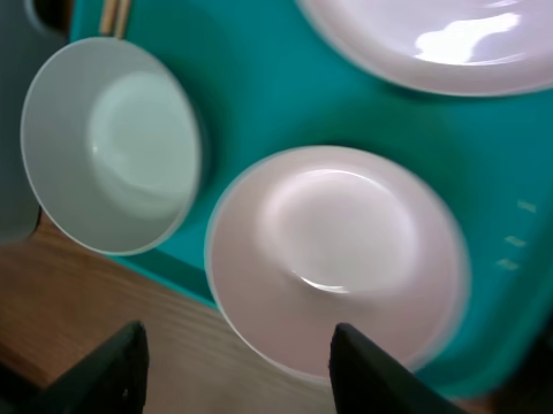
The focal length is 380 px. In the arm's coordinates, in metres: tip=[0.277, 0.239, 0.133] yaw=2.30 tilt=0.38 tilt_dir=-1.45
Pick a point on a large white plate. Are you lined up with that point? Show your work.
Large white plate: at (334, 243)
Spot straight below the gripper: (308, 221)
Offset right in the picture ≈ 0.015 m
Offset up in the picture ≈ -0.012 m
Picture right, in the arm's axes = (cos(yaw), sin(yaw)) = (cos(2.30), sin(2.30)) = (-0.666, 0.746)
Picture up, in the arm's axes = (-sin(yaw), cos(yaw)) = (-0.746, -0.666)
Move = offset right × picture right + offset up × picture up = 0.015 × (-0.666, 0.746) + (-0.012) × (-0.746, -0.666) = (-0.001, 0.019) m
Target = tip + move = (0.277, 0.239) + (-0.001, 0.019) = (0.276, 0.258) m
Length of the move = √((-0.001)² + 0.019²) = 0.019 m
Lined up (within 0.02 m)? 0.019 < 0.02, so yes
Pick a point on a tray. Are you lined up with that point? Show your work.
Tray: at (508, 154)
Spot straight below the gripper: (308, 221)
Offset right in the picture ≈ 0.095 m
Offset up in the picture ≈ 0.041 m
Picture right, in the arm's axes = (cos(yaw), sin(yaw)) = (cos(2.30), sin(2.30)) = (-0.666, 0.746)
Picture up, in the arm's axes = (-sin(yaw), cos(yaw)) = (-0.746, -0.666)
Move = offset right × picture right + offset up × picture up = 0.095 × (-0.666, 0.746) + 0.041 × (-0.746, -0.666) = (-0.094, 0.044) m
Target = tip + move = (0.277, 0.239) + (-0.094, 0.044) = (0.183, 0.283) m
Length of the move = √((-0.094)² + 0.044²) = 0.104 m
Lined up (within 0.02 m)? 0.104 ≥ 0.02, so no
